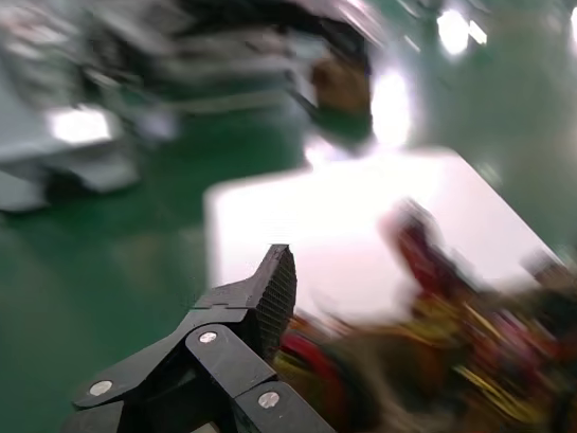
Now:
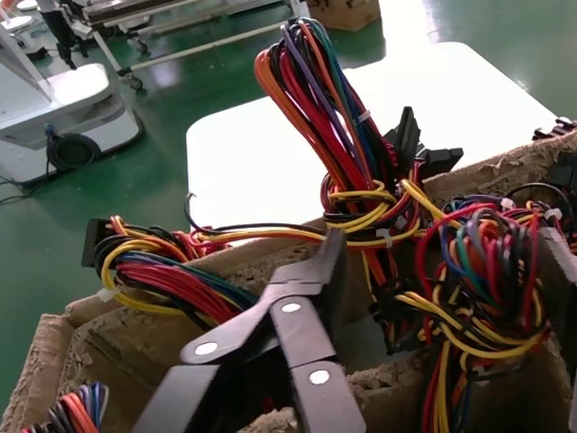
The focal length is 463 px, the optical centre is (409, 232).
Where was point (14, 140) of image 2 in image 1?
[8, 170]
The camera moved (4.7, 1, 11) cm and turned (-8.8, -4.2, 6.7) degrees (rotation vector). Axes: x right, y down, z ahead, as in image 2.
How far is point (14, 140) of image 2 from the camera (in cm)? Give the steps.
Match in image 1: (8, 170)
Lens distortion: small
Without the rotation = (8, 170) rotated by (8.8, 4.2, -6.7) degrees = (47, 146)
Disparity in x = 47 − 14 = 33 px
Pixels from centre = 47 − 409 = -362 px
Depth = (focal length × move right − pixels from centre × move ahead) / disparity = (463 × 4.7 − (-362) × 11) / 33 = (2176.1 − (-3982)) / 33 = 6158.1 / 33 = 186.6 cm
